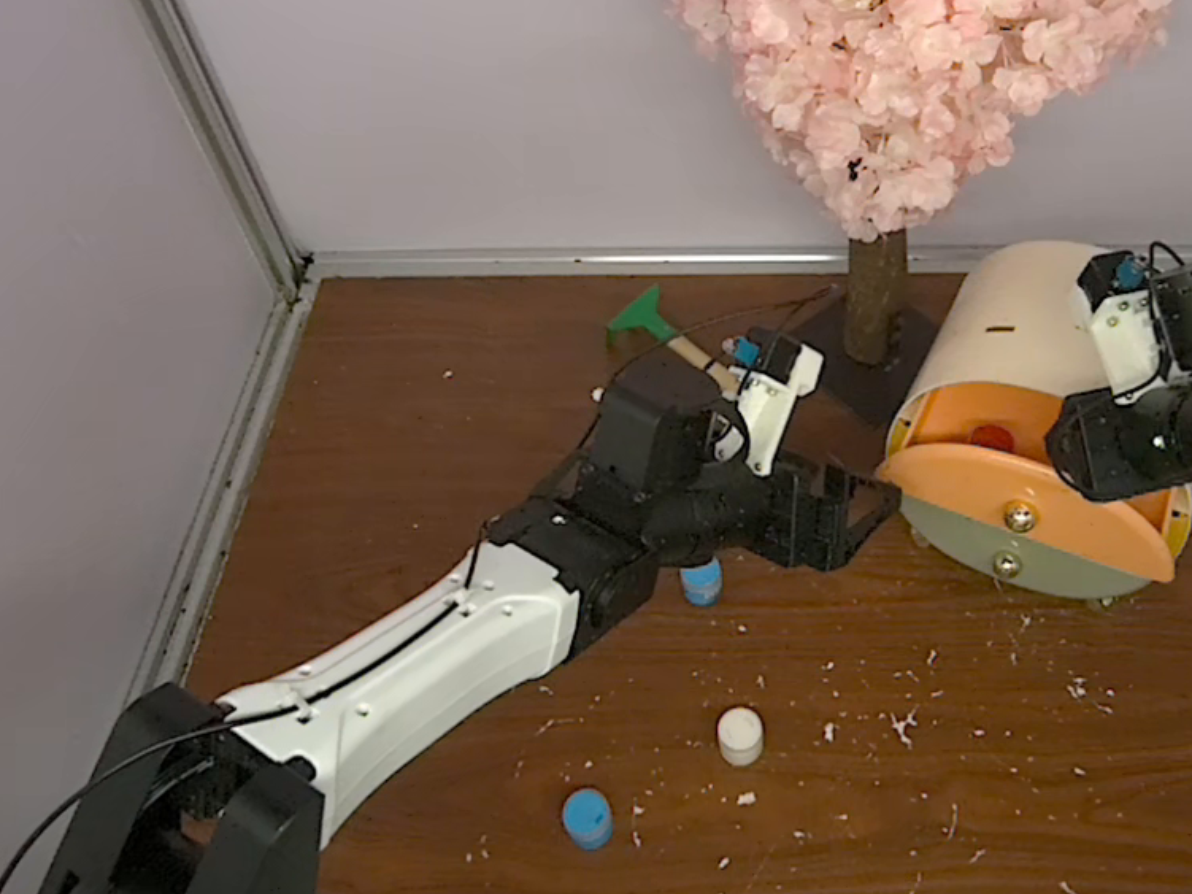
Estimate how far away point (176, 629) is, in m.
1.008
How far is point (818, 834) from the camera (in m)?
0.855
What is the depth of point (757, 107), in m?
0.722
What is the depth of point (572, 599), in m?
0.594
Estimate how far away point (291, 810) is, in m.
0.433
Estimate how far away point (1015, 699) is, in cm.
92.6
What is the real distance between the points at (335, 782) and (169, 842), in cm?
8.5
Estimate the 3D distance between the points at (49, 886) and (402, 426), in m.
0.668
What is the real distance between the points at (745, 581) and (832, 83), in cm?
43.9
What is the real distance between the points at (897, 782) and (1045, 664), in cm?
15.9
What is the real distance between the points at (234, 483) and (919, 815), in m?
0.703
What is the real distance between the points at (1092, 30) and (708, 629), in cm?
55.6
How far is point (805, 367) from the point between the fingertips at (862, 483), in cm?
11.4
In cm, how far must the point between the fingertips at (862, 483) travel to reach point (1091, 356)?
19.1
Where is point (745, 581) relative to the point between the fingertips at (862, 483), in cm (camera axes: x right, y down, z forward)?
-8.6, 10.1, 16.5
